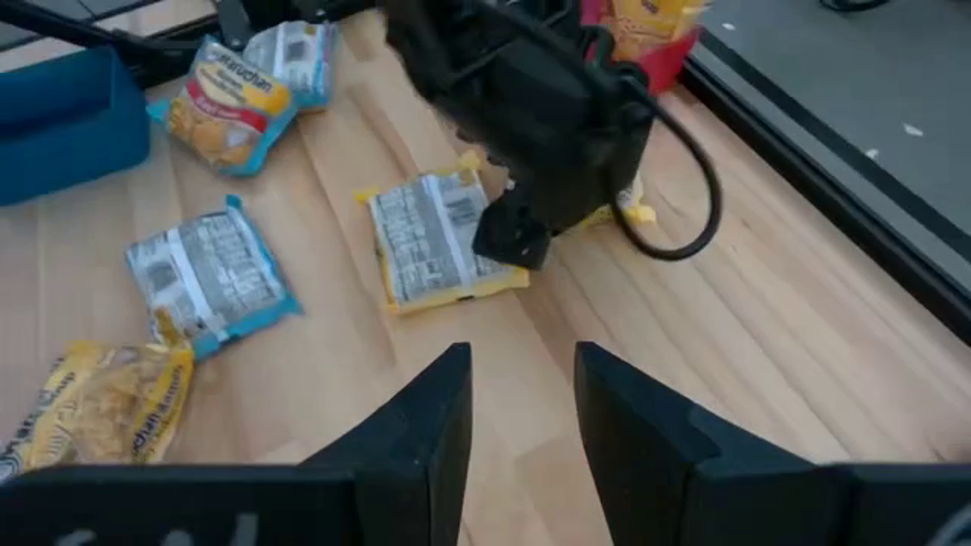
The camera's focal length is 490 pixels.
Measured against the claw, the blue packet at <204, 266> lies left.
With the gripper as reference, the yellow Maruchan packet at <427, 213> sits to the left.
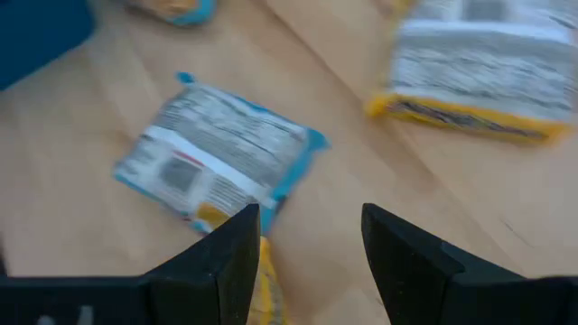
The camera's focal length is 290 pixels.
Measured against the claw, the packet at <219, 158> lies left.
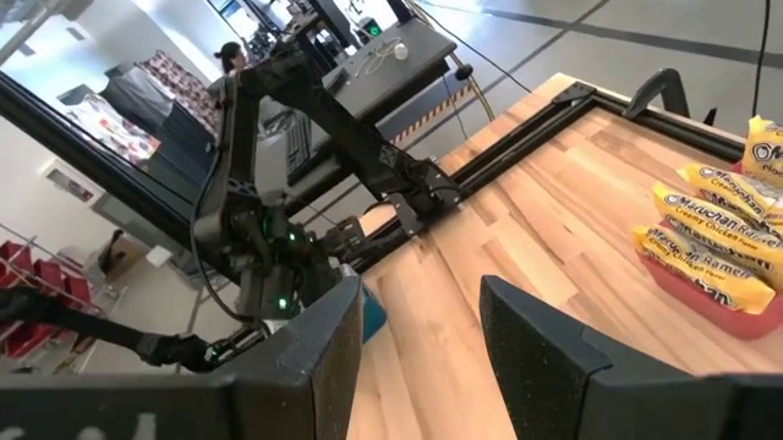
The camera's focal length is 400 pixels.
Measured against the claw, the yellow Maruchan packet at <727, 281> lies right.
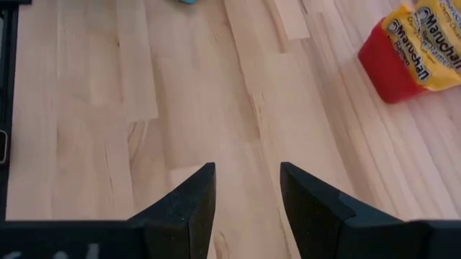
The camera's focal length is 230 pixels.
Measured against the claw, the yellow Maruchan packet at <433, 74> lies right.
